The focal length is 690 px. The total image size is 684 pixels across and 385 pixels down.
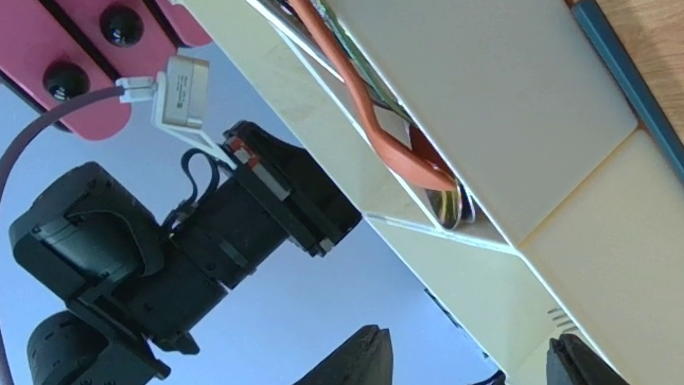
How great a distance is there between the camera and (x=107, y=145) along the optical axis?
893mm

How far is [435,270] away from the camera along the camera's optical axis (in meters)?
0.461

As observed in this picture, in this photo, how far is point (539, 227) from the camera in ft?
0.765

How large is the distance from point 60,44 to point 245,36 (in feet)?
0.613

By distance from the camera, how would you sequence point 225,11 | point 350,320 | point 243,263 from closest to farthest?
point 225,11 < point 243,263 < point 350,320

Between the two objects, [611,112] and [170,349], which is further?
[170,349]

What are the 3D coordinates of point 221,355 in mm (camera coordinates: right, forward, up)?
(-155, 931, -218)

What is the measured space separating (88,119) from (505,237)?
461mm

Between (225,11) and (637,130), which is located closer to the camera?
(637,130)

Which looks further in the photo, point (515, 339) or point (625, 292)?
point (515, 339)

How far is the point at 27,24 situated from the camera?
51.9 cm

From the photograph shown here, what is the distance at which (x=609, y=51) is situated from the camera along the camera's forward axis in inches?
9.04

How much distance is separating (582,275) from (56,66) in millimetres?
441

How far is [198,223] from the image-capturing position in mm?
465

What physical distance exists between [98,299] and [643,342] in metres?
0.326

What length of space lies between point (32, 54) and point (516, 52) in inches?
16.26

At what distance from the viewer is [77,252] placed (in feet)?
1.403

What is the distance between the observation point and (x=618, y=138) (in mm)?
242

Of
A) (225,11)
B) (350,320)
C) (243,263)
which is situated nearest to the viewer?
(225,11)

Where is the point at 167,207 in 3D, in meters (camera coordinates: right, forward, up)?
(-0.213, 0.912, -0.021)

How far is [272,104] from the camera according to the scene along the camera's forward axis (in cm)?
43.5

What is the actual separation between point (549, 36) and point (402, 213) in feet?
0.477

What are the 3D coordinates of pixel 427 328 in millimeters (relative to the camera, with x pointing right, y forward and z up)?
(129, 1001, -202)
